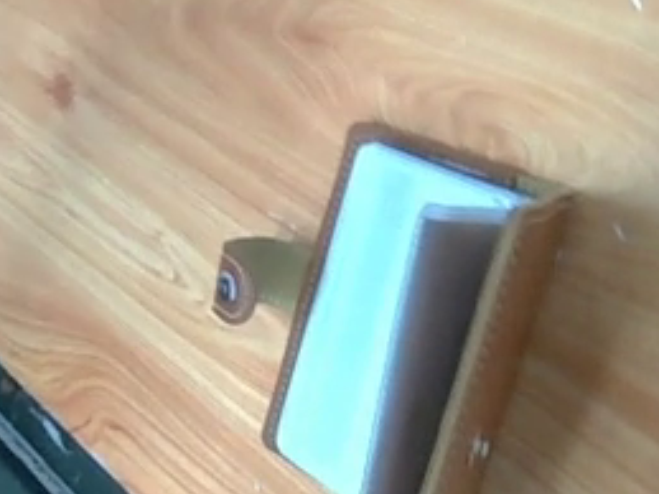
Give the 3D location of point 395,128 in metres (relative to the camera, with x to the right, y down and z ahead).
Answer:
(0.018, -0.033, 0.319)

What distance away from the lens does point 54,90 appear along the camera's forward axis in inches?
16.94

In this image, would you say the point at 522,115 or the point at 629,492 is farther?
the point at 522,115

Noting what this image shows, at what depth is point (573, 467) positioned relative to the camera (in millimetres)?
275

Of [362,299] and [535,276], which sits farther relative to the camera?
[362,299]

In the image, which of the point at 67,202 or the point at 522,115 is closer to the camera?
the point at 522,115

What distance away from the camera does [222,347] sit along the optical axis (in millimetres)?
360

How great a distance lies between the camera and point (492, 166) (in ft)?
0.97

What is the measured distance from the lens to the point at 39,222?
1.423ft

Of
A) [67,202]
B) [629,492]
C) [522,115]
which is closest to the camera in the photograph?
[629,492]

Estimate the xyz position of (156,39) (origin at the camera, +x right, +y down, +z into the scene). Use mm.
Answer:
(-61, -72, 391)

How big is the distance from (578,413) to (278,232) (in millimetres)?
115

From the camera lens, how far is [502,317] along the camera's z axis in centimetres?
27.0

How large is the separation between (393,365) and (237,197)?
0.350ft

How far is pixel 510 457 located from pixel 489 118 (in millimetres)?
89

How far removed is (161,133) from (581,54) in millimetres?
159

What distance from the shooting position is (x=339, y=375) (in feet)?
1.02

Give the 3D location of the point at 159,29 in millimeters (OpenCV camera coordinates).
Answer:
(-60, -75, 390)

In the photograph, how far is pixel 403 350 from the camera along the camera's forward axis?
0.27 m

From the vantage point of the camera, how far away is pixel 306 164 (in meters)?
0.34

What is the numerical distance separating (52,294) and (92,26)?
4.04 inches

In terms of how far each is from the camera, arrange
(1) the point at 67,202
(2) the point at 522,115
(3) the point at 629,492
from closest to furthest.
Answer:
(3) the point at 629,492 → (2) the point at 522,115 → (1) the point at 67,202

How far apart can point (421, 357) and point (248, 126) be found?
11.9cm
